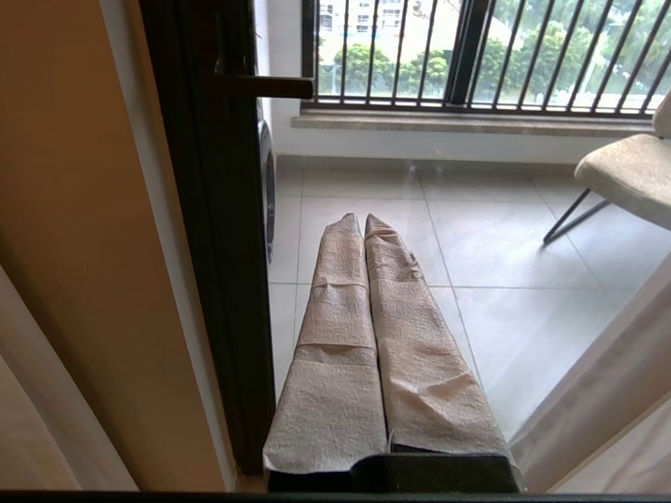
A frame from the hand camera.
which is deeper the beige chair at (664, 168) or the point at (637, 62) the point at (637, 62)
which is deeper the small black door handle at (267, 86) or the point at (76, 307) the point at (76, 307)
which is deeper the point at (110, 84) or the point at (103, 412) the point at (103, 412)
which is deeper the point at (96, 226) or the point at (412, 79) the point at (412, 79)
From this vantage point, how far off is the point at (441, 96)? 2.126 m
